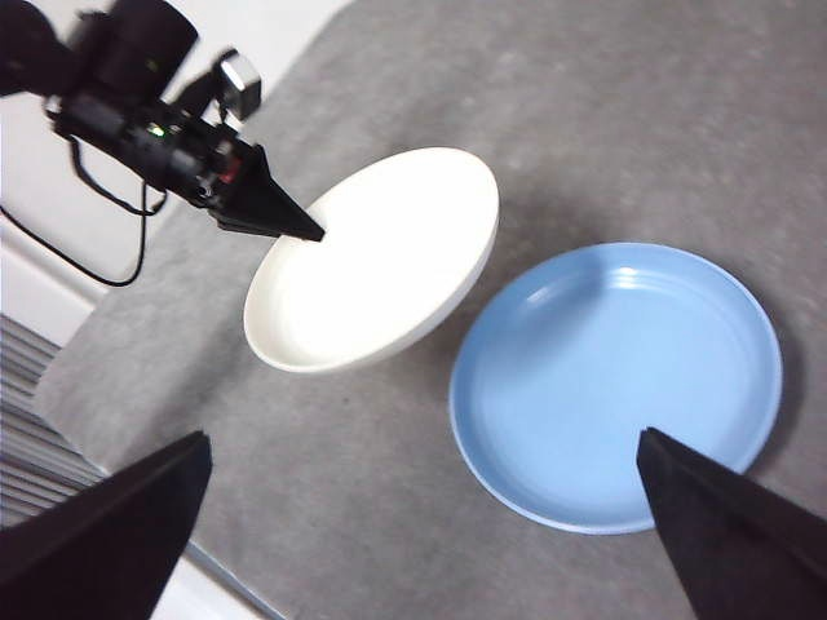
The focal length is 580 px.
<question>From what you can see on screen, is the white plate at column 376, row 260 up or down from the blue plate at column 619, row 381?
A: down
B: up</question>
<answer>B</answer>
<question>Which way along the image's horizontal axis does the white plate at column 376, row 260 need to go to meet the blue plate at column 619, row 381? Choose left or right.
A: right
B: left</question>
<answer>A</answer>
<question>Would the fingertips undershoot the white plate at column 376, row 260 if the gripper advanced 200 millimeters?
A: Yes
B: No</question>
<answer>A</answer>
